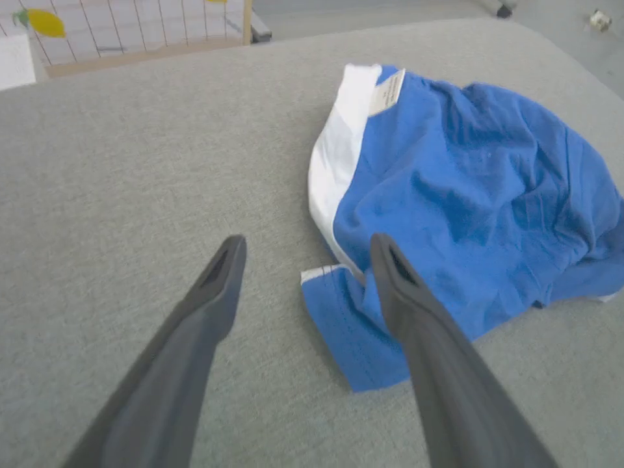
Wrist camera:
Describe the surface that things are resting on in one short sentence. It is a plain, flat grey surface.
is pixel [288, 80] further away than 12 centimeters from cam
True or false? true
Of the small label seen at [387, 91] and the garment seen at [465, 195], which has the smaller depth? garment
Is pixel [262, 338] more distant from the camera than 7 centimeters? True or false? true
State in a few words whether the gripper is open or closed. It is open.
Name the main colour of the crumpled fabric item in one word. Blue
